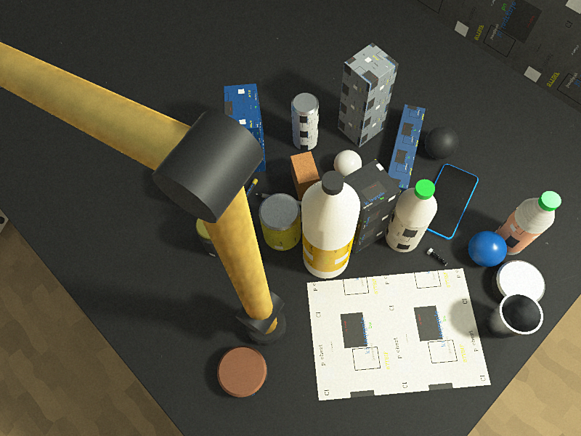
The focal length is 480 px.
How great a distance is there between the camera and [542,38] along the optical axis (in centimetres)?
99.7

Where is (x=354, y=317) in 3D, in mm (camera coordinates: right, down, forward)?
(117, 183, 888)

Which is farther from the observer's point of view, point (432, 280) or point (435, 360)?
point (432, 280)

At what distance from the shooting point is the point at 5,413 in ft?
5.145

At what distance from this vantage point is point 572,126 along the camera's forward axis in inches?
40.85

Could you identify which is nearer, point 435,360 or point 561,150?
point 435,360

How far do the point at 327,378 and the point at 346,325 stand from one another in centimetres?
10.1

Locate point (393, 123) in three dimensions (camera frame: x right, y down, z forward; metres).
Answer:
(0.224, -0.205, 1.056)

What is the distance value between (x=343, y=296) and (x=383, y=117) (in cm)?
38.1

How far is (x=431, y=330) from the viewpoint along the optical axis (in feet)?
2.867

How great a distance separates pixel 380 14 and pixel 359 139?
38.8 centimetres

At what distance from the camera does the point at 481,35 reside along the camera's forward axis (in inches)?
43.47

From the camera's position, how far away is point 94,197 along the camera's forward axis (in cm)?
100.9

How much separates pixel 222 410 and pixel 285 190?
43.6 cm

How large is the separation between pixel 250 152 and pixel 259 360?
1.876ft

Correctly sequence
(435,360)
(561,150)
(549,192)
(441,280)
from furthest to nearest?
(561,150)
(441,280)
(435,360)
(549,192)

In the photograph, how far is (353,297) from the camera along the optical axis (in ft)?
2.964

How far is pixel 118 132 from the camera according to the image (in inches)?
14.71

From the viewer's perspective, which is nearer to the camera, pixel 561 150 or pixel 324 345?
pixel 324 345

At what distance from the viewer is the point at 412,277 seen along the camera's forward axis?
36.03 inches

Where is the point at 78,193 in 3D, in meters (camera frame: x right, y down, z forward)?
(-0.444, -0.051, 1.014)

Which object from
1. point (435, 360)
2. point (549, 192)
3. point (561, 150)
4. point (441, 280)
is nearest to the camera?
point (549, 192)

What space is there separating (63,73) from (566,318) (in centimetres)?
170.6
